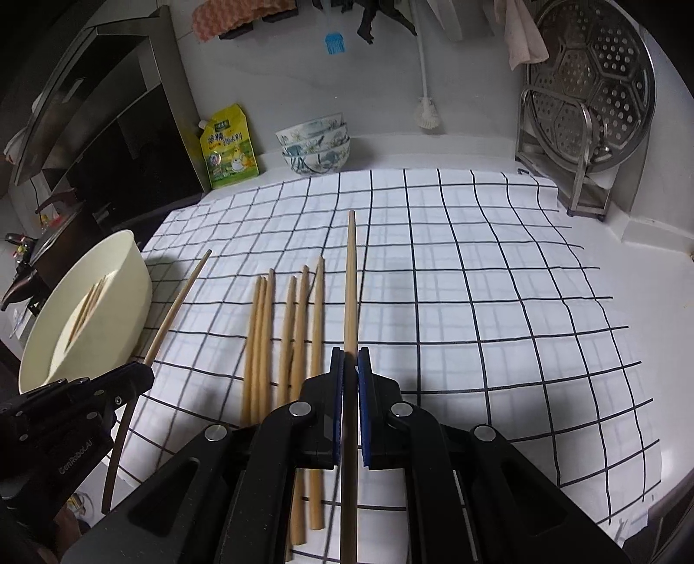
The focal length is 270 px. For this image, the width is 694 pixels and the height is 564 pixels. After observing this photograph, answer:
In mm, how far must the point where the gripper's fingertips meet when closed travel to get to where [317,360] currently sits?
64

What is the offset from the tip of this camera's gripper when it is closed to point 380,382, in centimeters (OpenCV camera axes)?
(1.1, -0.4, -3.4)

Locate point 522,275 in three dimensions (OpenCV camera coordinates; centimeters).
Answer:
(16.2, -1.9, 21.0)

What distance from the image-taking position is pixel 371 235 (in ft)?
0.93

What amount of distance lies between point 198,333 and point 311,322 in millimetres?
116

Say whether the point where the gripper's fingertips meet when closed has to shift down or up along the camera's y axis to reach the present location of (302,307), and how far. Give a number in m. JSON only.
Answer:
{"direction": "up", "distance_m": 0.027}

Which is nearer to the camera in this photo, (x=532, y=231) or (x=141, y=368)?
(x=141, y=368)

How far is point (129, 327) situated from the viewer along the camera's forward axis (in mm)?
209

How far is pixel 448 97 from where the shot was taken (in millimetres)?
361

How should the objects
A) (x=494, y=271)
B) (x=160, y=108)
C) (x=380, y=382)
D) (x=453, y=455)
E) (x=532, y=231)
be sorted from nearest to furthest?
(x=453, y=455), (x=380, y=382), (x=494, y=271), (x=532, y=231), (x=160, y=108)

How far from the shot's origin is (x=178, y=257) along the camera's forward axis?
335mm

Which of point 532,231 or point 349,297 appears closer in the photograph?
point 349,297

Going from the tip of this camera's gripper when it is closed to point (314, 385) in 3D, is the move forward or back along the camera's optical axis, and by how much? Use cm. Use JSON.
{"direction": "back", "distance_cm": 3.5}

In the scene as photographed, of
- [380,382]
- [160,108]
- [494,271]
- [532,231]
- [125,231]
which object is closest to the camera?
[380,382]

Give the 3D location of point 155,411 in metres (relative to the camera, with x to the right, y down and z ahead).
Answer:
(-0.169, 0.101, 0.172)

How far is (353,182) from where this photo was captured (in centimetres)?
35.0

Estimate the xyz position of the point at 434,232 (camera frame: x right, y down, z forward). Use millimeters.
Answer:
(92, -69, 272)

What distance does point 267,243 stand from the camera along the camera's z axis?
307 mm

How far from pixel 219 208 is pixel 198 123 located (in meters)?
0.27

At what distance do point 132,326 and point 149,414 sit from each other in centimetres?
10.0

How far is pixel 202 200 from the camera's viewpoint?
1.598ft

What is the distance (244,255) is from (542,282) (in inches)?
12.63

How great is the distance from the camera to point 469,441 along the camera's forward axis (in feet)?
0.21

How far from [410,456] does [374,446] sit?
0.040 ft

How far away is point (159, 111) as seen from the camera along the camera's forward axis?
339 millimetres

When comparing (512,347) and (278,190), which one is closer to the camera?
(512,347)

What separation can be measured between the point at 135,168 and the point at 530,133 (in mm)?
859
